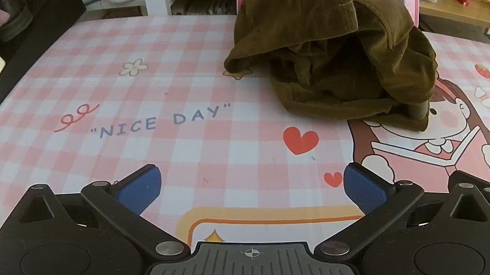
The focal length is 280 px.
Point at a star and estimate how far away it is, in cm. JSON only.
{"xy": [245, 72], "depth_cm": 34.3}
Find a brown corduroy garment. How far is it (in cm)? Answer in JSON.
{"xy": [345, 51], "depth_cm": 28.1}
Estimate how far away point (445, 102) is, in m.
0.30
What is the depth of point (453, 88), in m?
0.32
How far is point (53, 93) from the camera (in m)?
0.32
